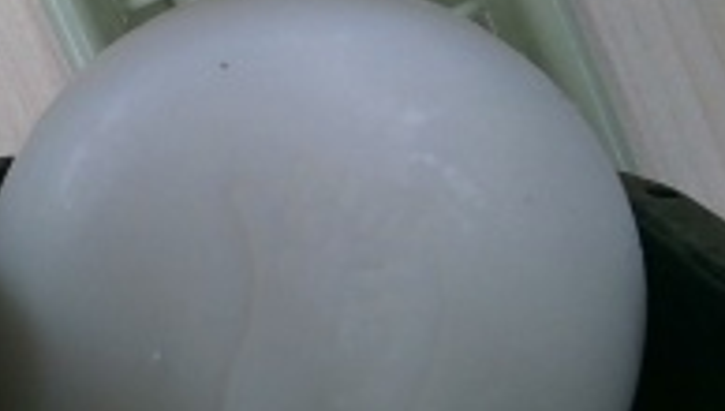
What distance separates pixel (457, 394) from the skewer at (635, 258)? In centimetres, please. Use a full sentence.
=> I'd need a view that shows the skewer, and this one doesn't.
Estimate the camera's range to pixel (128, 326). In centimetres, please. Tell me briefly.
=> The picture puts pixel (128, 326) at a depth of 6.7cm.
Where in the image do you see the smooth white ball, and how far from the camera (in centimetres)?
=> (308, 285), 6.7cm
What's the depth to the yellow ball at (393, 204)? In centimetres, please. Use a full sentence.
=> I'd need a view that shows the yellow ball, and this one doesn't.
